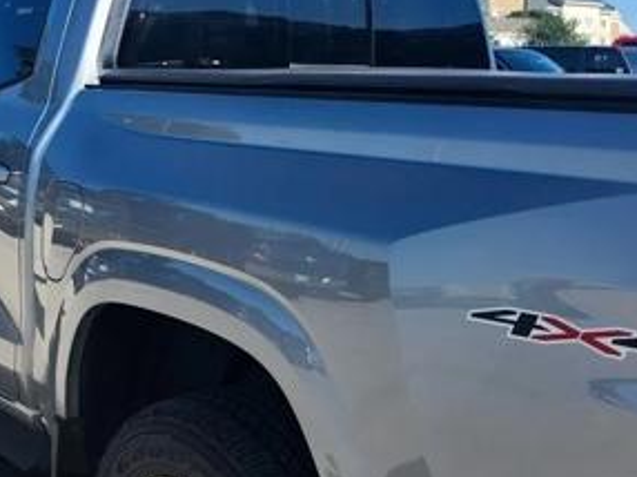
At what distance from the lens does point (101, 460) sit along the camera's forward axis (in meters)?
2.62

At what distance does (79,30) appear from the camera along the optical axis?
283 centimetres

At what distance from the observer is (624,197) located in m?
1.50

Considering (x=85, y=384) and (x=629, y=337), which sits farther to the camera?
(x=85, y=384)

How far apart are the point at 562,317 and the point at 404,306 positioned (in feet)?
0.96

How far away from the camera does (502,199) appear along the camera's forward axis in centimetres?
164

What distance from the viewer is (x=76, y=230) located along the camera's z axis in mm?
2555

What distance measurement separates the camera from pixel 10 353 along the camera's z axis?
2.95 meters

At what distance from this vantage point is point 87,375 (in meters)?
2.68

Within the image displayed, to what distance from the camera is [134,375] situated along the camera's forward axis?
2754mm

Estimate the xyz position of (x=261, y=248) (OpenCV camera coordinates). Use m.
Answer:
(-0.11, 0.02, 2.02)

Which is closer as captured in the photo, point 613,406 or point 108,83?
point 613,406

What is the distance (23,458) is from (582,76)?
310 centimetres

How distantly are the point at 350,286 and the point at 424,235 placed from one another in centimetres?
18

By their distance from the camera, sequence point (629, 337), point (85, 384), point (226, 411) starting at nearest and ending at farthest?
point (629, 337), point (226, 411), point (85, 384)

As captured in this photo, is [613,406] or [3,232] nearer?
[613,406]

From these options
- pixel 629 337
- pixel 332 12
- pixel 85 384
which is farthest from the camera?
pixel 332 12

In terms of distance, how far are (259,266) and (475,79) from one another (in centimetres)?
55

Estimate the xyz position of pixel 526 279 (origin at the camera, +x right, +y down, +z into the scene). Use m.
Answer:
(0.31, 0.06, 1.59)

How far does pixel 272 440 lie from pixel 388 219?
606 mm

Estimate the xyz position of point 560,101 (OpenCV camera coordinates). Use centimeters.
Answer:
(37, -21, 163)

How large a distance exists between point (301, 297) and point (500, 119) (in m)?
0.49

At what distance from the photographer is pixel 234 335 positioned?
2109 mm
